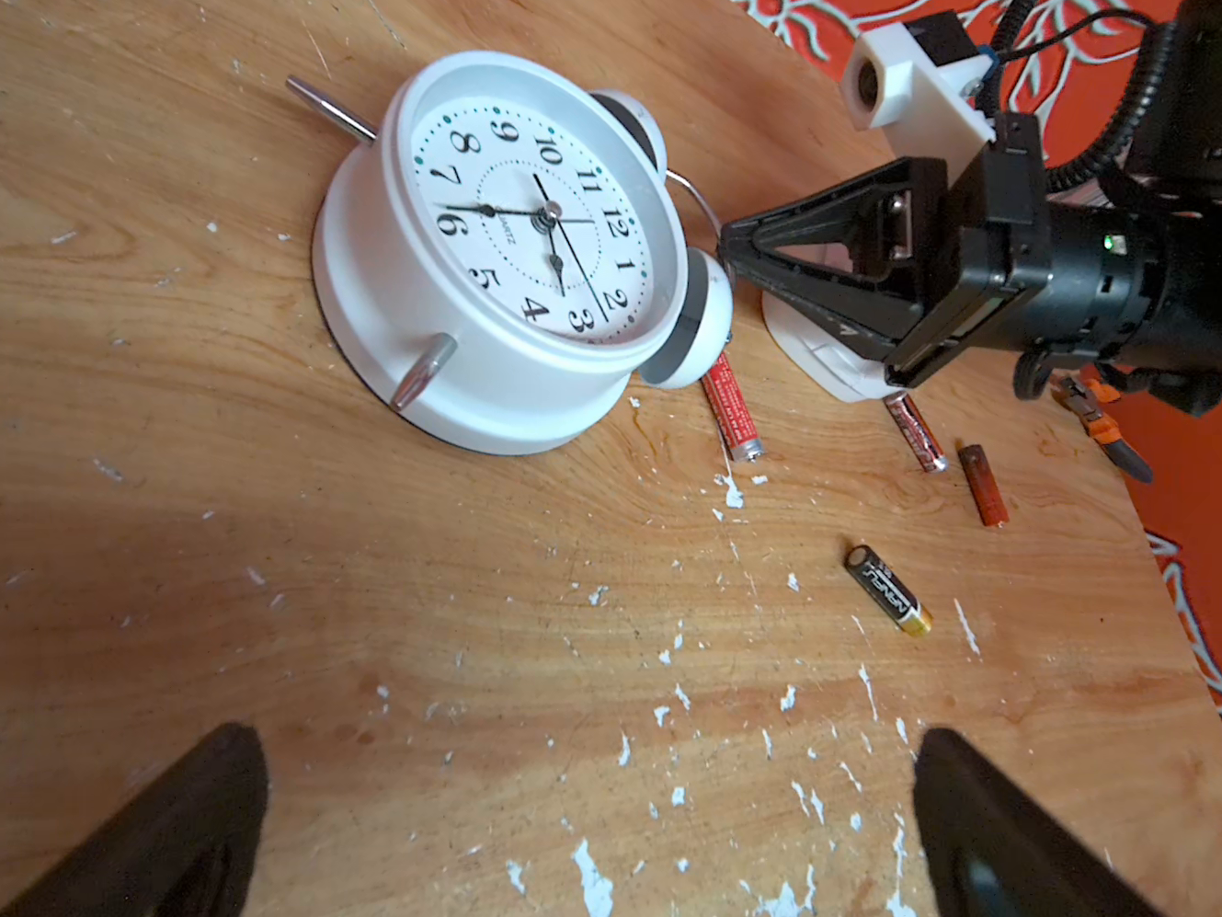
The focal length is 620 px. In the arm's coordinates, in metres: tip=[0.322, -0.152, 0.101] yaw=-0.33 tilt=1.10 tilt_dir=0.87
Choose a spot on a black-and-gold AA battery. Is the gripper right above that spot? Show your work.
Black-and-gold AA battery: pixel (866, 567)
Going straight down, the gripper lands at: (410, 769)
Error right in the picture: about 0.197 m
Error up in the picture: about 0.076 m
Picture right, in the arm's axes = (cos(yaw), sin(yaw)) = (cos(-0.33), sin(-0.33)) = (0.946, -0.324)
Picture up, in the arm's axes = (-sin(yaw), cos(yaw)) = (0.324, 0.946)
Move = error right * picture right + error up * picture up = 0.197 * (0.946, -0.324) + 0.076 * (0.324, 0.946) = (0.211, 0.008) m
Target = tip + move = (0.322, -0.152) + (0.211, 0.008) = (0.533, -0.144) m
Distance to move = sqrt(0.211^2 + 0.008^2) = 0.211 m
Lined up (within 0.02 m)? 0.211 >= 0.02, so no
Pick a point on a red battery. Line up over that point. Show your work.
Red battery: pixel (744, 444)
Going straight down, the gripper lands at: (410, 769)
Error right in the picture: about 0.123 m
Error up in the picture: about 0.114 m
Picture right, in the arm's axes = (cos(yaw), sin(yaw)) = (cos(-0.33), sin(-0.33)) = (0.946, -0.324)
Picture up, in the arm's axes = (-sin(yaw), cos(yaw)) = (0.324, 0.946)
Move = error right * picture right + error up * picture up = 0.123 * (0.946, -0.324) + 0.114 * (0.324, 0.946) = (0.153, 0.068) m
Target = tip + move = (0.322, -0.152) + (0.153, 0.068) = (0.475, -0.084) m
Distance to move = sqrt(0.153^2 + 0.068^2) = 0.167 m
Lined up before moving (within 0.02 m)? 0.167 >= 0.02, so no
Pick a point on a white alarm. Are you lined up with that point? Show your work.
White alarm: pixel (505, 260)
Going straight down, the gripper lands at: (410, 769)
Error right in the picture: about -0.005 m, ignoring height (the point only appears right of the landing spot because of the viewpoint)
Error up in the picture: about 0.123 m
Picture right, in the arm's axes = (cos(yaw), sin(yaw)) = (cos(-0.33), sin(-0.33)) = (0.946, -0.324)
Picture up, in the arm's axes = (-sin(yaw), cos(yaw)) = (0.324, 0.946)
Move = error right * picture right + error up * picture up = -0.005 * (0.946, -0.324) + 0.123 * (0.324, 0.946) = (0.035, 0.118) m
Target = tip + move = (0.322, -0.152) + (0.035, 0.118) = (0.357, -0.034) m
Distance to move = sqrt(0.035^2 + 0.118^2) = 0.123 m
Lined up (within 0.02 m)? 0.123 >= 0.02, so no
